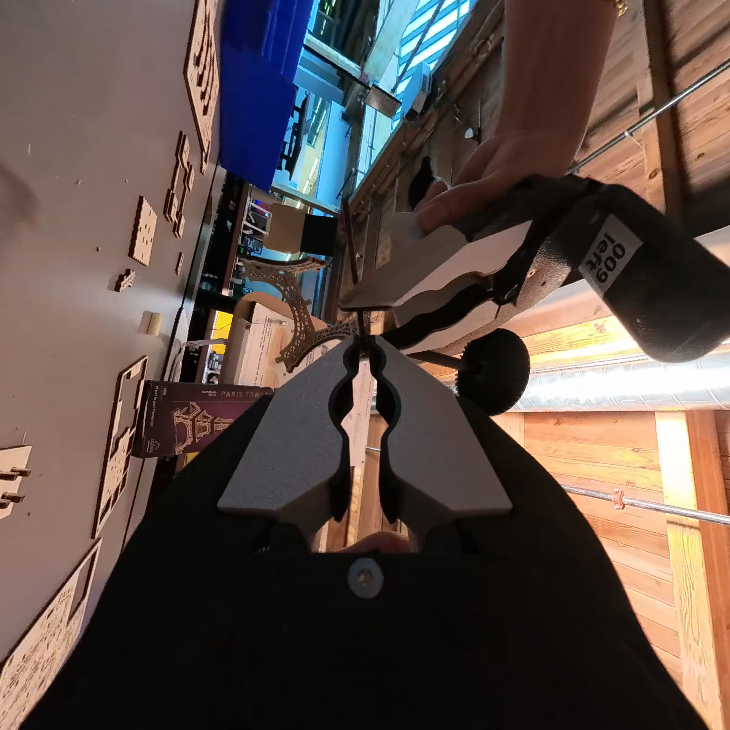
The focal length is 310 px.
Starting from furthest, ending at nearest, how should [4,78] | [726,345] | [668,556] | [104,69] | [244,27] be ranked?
[668,556]
[726,345]
[244,27]
[104,69]
[4,78]

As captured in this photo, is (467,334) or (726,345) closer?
(467,334)

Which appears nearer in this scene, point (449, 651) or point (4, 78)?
point (449, 651)

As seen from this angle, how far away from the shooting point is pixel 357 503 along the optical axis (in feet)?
15.90

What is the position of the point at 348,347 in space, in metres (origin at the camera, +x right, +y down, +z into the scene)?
(-0.006, -0.007, 0.120)

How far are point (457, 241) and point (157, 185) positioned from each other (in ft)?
0.92

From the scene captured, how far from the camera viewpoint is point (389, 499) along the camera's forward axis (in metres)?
0.07

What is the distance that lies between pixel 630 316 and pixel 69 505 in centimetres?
38.1

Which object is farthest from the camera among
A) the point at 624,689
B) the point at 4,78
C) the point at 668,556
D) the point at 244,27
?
the point at 668,556

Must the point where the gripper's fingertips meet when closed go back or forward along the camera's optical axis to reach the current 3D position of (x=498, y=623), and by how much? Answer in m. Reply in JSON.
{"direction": "back", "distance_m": 0.108}

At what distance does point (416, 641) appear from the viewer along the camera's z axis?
43 mm

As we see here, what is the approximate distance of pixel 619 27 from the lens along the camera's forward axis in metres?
2.77

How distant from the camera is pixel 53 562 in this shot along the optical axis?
0.698 ft

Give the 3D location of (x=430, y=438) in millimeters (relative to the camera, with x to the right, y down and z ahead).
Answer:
(17, 19, 80)

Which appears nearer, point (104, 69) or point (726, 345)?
point (104, 69)

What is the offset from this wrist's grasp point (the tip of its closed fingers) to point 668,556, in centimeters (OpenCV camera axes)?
(184.7, 117.9, 171.1)

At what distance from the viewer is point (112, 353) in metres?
0.24

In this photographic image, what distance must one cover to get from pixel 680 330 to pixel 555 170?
11.4 cm

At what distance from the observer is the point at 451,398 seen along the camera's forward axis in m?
0.09

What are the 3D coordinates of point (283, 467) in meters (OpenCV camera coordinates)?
(-0.019, 0.024, 0.072)

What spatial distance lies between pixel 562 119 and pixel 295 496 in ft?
0.82

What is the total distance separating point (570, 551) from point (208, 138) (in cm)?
57.4

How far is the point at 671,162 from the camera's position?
216.3 centimetres

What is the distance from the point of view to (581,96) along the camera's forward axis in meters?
0.18

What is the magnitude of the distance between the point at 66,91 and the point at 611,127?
3933 millimetres

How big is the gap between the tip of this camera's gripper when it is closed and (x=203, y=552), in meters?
0.11

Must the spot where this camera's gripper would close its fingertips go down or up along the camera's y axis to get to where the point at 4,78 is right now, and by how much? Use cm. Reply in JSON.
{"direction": "up", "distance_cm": 7.7}
